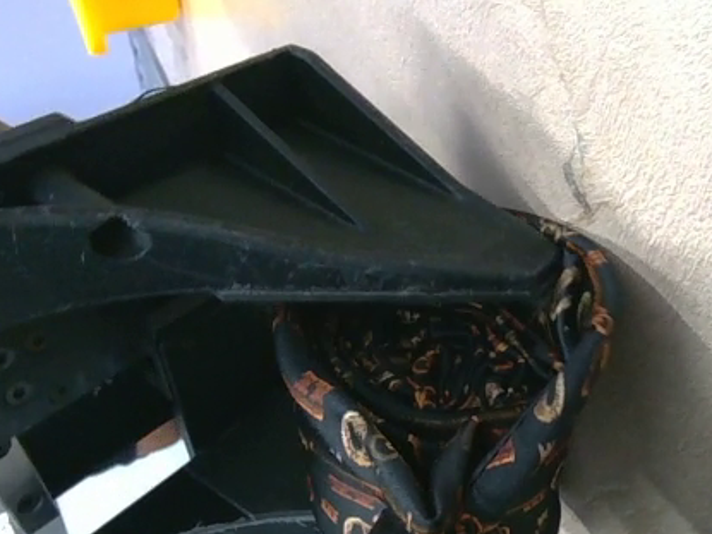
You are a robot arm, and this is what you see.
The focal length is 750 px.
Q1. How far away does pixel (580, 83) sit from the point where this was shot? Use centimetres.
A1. 13 cm

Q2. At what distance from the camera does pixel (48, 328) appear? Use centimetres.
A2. 16 cm

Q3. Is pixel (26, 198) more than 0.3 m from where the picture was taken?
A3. no

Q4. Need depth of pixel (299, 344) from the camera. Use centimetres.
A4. 15 cm

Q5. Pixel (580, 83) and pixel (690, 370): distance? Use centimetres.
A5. 5 cm

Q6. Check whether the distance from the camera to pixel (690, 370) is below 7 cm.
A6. no

